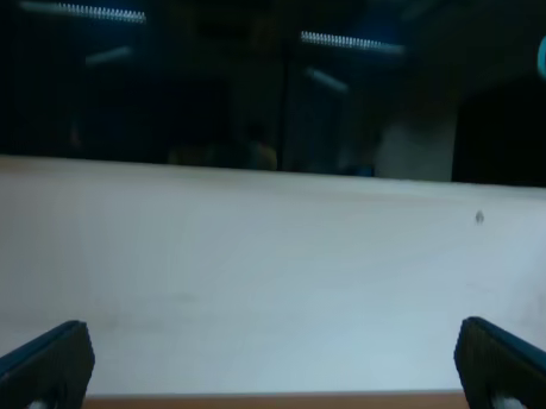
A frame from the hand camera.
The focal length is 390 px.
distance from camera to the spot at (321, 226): 67.7 cm
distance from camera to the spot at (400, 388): 71.5 cm
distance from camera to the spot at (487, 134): 70.6 cm
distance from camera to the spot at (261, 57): 64.2 cm
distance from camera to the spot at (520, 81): 70.6 cm
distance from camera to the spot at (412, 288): 70.5 cm
